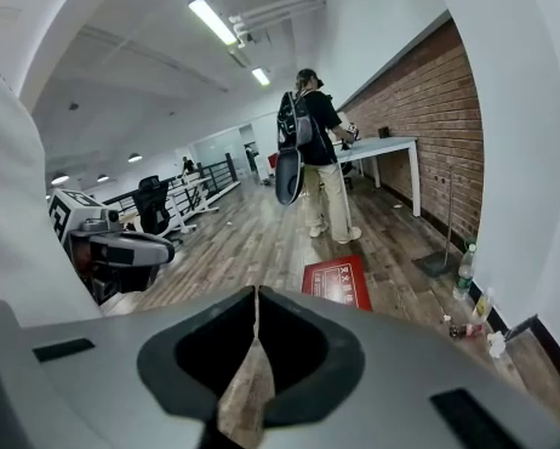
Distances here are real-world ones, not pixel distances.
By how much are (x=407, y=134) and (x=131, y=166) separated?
20.735ft

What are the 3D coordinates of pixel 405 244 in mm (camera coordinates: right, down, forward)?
(1001, 182, 1364)

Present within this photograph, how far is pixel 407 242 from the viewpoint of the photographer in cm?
138.1

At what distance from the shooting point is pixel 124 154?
4.077 m

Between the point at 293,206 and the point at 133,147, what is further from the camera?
the point at 133,147

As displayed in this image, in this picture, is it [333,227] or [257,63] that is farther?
[257,63]

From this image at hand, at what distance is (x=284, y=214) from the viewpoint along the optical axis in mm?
2678

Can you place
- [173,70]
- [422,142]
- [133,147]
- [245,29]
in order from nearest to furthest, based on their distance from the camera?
[422,142] → [245,29] → [173,70] → [133,147]

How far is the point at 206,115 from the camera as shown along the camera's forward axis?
14.175 ft

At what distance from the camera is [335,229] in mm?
1648

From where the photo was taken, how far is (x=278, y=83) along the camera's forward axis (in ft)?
14.175

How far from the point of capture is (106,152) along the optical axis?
151.42 inches

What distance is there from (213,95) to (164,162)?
2430mm

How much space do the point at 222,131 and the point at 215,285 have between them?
14.703 ft

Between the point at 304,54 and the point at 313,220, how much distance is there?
4269mm

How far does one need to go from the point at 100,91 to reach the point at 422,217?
561.0cm

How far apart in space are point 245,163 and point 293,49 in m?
3.268

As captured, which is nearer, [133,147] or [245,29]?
[245,29]

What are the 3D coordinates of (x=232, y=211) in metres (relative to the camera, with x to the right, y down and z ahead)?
(-0.917, -0.234, 3.442)

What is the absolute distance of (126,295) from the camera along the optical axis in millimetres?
1557

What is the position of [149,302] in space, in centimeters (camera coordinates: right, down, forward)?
(-116.5, 76.5, 141.7)

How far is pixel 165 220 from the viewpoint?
87.69 inches

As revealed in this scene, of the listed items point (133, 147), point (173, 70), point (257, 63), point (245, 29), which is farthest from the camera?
point (133, 147)
